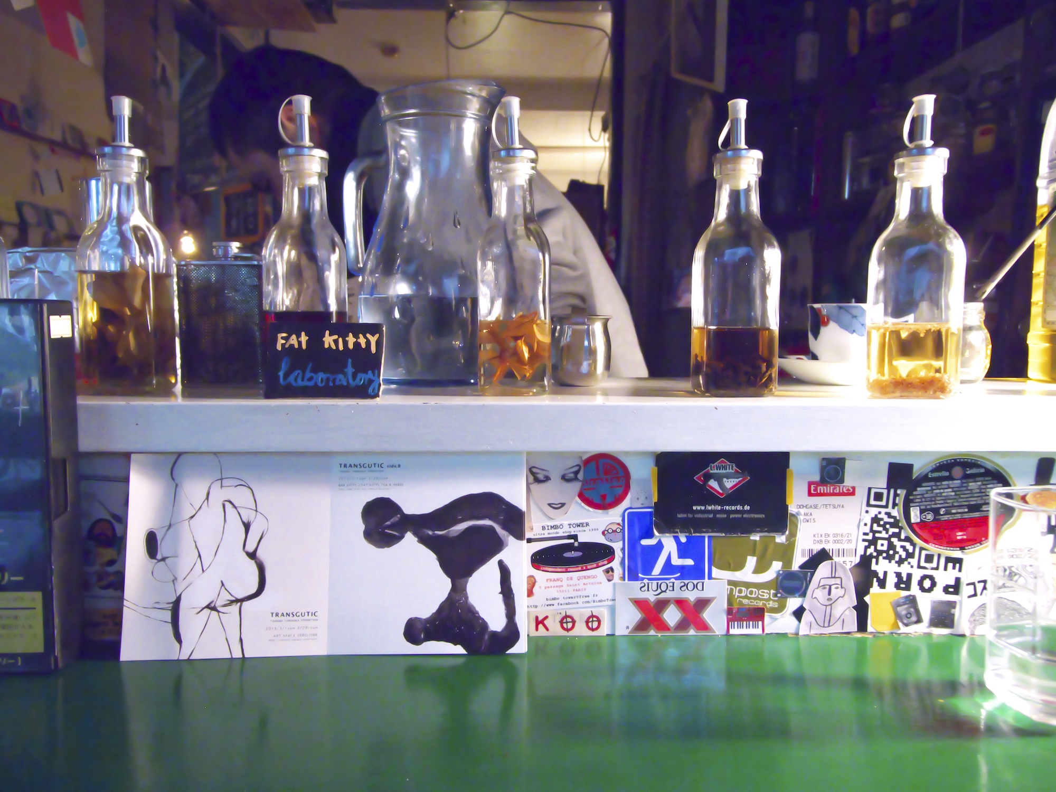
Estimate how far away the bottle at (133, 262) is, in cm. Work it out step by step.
Edge pixels: (119, 96), (129, 394)
Physical span ≈ 21.0 cm
Apparent span = √((129 - 119)² + (394 - 96)²) = 298 px
Focal length ≈ 850 px
Distance = focal length × physical span / apparent span = 850 × 21.0 / 298 = 59.9 cm
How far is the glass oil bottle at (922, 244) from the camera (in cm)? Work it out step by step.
Edge pixels: (917, 96), (915, 397)
Physical span ≈ 20.6 cm
Apparent span = √((917 - 915)² + (397 - 96)²) = 301 px
Distance = focal length × physical span / apparent span = 850 × 20.6 / 301 = 58.2 cm
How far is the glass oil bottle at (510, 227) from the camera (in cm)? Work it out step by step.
Edge pixels: (514, 97), (514, 395)
Physical span ≈ 20.8 cm
Apparent span = 395 - 97 = 298 px
Distance = focal length × physical span / apparent span = 850 × 20.8 / 298 = 59.3 cm
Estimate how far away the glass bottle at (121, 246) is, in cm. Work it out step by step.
Edge pixels: (123, 96), (128, 395)
Physical span ≈ 21.0 cm
Apparent span = √((128 - 123)² + (395 - 96)²) = 299 px
Distance = focal length × physical span / apparent span = 850 × 21.0 / 299 = 59.7 cm
